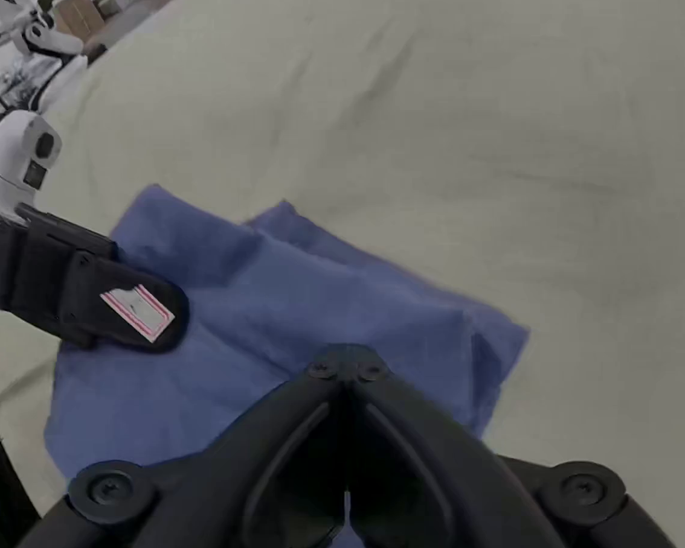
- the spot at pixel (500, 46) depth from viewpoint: 319 mm
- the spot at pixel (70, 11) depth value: 3529 mm
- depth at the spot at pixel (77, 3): 3572 mm
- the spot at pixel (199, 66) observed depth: 477 mm
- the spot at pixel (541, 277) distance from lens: 204 mm
